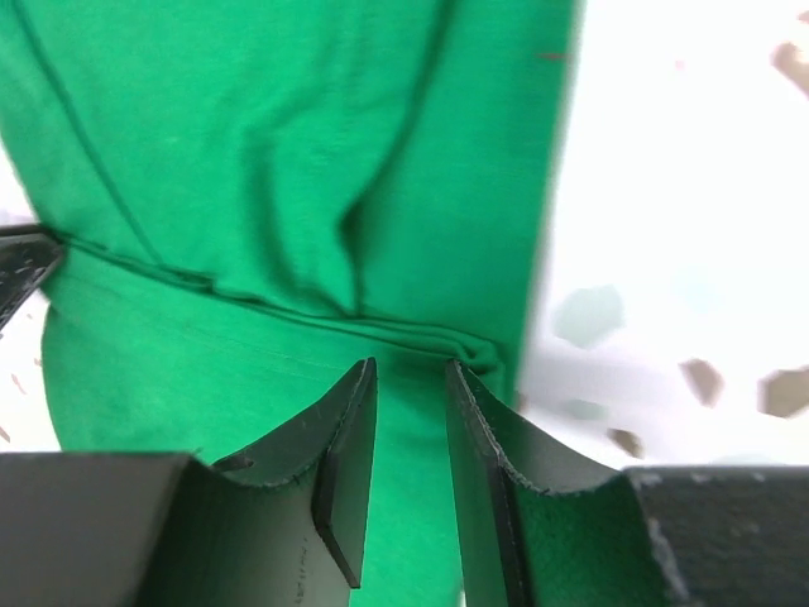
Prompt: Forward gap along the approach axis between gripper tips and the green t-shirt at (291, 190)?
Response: Around 43 mm.

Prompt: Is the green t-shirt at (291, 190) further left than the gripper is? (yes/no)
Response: Yes.

